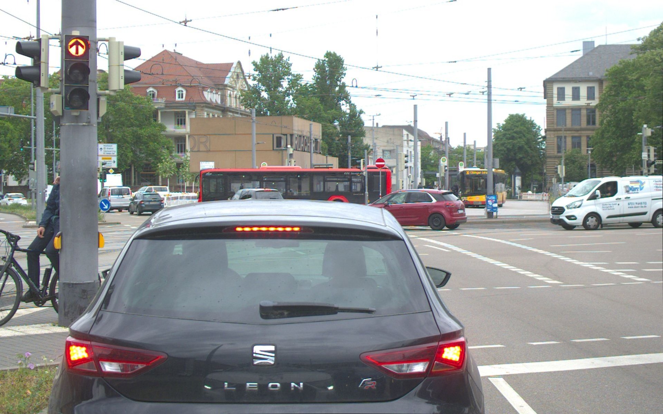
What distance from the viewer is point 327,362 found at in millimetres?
4247

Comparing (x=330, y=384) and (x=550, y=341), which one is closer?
(x=330, y=384)

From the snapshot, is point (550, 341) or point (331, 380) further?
point (550, 341)

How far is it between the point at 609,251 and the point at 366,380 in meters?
26.2

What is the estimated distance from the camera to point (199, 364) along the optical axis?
168 inches

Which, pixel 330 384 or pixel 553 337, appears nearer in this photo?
pixel 330 384

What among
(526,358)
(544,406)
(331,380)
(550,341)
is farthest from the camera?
(550,341)

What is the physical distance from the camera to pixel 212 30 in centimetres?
2869

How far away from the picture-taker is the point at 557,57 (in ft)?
118

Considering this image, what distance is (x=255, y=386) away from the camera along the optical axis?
4.15 meters

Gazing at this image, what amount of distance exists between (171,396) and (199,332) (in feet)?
0.92

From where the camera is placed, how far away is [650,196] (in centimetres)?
4428

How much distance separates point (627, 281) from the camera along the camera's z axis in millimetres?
21045

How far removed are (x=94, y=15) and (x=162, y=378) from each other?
929 centimetres

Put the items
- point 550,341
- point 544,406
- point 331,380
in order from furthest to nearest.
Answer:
point 550,341 > point 544,406 > point 331,380

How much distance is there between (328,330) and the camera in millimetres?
4230

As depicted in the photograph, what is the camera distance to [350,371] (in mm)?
4236

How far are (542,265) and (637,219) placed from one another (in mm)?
20642

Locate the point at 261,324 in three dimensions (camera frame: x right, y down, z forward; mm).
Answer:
(-244, 433, 4253)

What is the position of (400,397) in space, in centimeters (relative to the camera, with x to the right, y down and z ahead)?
(25, 69, 422)

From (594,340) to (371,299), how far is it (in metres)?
8.57

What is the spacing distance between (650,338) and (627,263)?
43.8 ft

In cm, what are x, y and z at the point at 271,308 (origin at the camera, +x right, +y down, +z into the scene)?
(-21, 39, 434)
